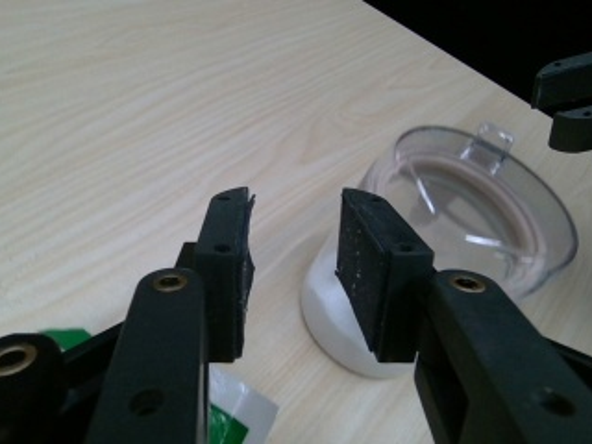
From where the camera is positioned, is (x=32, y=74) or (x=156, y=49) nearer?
(x=32, y=74)

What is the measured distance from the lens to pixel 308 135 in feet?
1.05

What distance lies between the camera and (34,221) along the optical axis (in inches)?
8.22

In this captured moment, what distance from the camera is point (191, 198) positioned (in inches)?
9.80

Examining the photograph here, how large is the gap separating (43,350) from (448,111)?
413 millimetres

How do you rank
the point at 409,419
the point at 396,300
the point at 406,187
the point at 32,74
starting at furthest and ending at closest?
the point at 32,74 > the point at 409,419 > the point at 406,187 > the point at 396,300

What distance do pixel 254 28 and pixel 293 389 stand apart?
34.5 cm

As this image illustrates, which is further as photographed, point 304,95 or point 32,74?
point 304,95

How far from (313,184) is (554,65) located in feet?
0.50

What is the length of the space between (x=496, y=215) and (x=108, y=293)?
0.19 m

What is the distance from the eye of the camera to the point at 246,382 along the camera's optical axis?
19.3 cm

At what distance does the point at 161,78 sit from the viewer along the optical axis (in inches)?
12.30

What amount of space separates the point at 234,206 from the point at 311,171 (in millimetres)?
202

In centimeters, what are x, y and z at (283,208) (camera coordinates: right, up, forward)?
(-0.8, 0.9, 26.7)

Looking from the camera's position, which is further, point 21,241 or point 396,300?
point 21,241

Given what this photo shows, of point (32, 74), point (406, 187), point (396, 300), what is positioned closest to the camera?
point (396, 300)

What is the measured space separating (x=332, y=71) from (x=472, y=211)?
0.849ft

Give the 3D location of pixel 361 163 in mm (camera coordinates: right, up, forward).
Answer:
(51, 45, 317)

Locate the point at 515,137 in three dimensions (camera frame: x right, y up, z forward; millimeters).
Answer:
(215, 83, 409)

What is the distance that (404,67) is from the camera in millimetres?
436

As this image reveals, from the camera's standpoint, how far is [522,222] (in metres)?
0.17

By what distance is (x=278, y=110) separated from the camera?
0.33 m

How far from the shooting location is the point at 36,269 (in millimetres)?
194
